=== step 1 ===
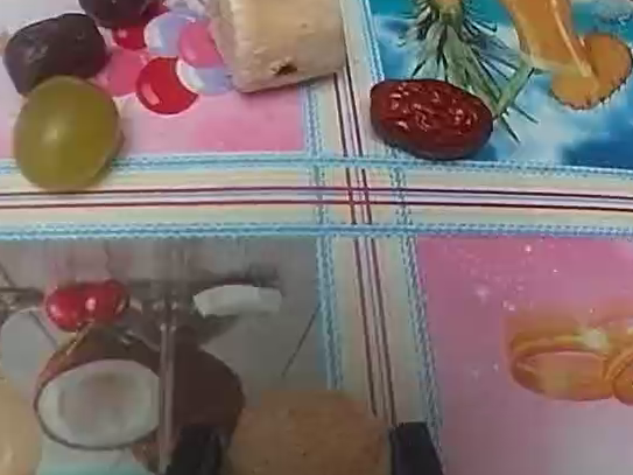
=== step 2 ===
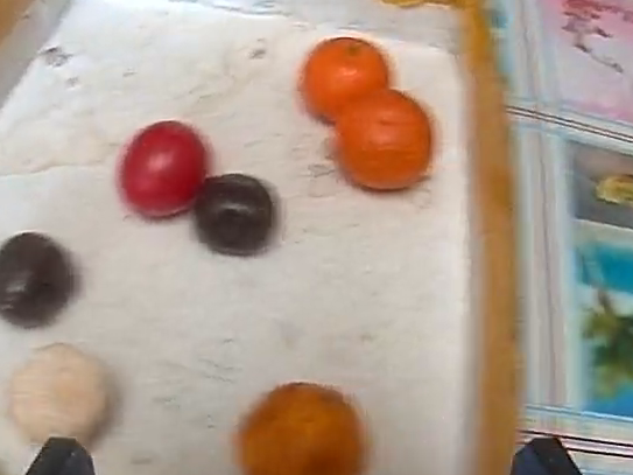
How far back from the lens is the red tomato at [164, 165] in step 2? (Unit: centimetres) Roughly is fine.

22 cm

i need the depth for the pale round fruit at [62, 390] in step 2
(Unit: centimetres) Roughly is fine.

18 cm

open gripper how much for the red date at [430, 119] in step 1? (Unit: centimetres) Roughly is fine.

2 cm

